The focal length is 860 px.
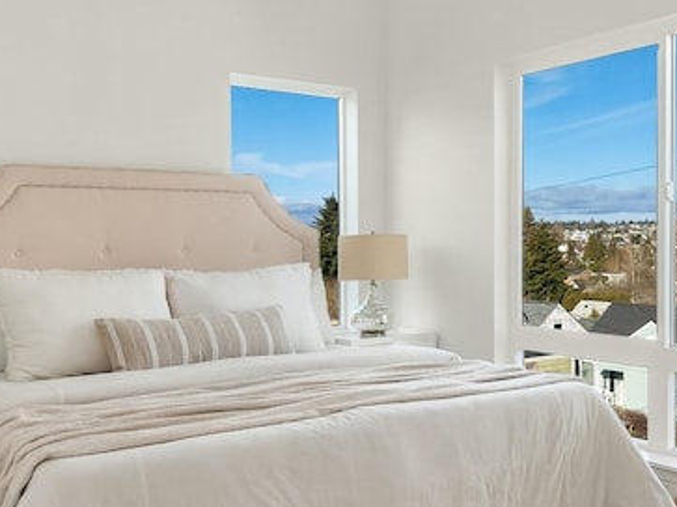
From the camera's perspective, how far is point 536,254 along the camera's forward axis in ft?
14.1

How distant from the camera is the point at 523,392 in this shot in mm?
2655

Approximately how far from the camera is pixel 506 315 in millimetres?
4401

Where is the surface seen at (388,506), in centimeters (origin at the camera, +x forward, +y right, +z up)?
(227, 13, -65)

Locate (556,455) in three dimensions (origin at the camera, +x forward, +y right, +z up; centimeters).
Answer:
(263, 65, -60)

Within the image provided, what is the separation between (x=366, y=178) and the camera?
4906mm

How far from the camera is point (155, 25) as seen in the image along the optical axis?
13.6 feet

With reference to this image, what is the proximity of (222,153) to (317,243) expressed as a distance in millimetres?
703

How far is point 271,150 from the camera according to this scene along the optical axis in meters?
4.69

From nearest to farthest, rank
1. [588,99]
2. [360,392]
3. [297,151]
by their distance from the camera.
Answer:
[360,392], [588,99], [297,151]

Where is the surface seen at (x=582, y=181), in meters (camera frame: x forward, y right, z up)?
(4.05, 1.15, 0.34)

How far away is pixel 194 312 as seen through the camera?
3.56 metres

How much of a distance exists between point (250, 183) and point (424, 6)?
1.40 metres

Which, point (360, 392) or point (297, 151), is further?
point (297, 151)

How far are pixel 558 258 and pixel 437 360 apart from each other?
127 centimetres

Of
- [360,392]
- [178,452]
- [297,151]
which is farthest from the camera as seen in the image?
[297,151]

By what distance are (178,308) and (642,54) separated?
2.28 metres

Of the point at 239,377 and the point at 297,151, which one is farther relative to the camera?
the point at 297,151

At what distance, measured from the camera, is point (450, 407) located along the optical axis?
2.49 meters

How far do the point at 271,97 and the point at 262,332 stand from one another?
1760mm

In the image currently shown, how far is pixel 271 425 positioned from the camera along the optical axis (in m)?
2.25

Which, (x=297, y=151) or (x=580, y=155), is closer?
(x=580, y=155)

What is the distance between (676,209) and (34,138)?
9.20 feet
